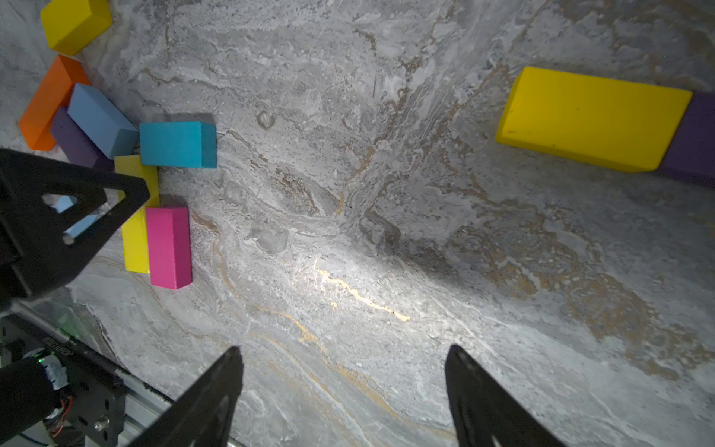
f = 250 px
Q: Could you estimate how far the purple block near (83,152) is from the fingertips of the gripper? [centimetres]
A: 27.4 centimetres
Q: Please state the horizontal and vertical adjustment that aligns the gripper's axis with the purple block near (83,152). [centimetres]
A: left 22.6 centimetres, then up 3.9 centimetres
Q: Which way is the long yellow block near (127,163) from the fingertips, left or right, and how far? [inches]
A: left 6.9 inches
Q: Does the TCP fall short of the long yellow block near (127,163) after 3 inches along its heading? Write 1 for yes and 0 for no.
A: 1
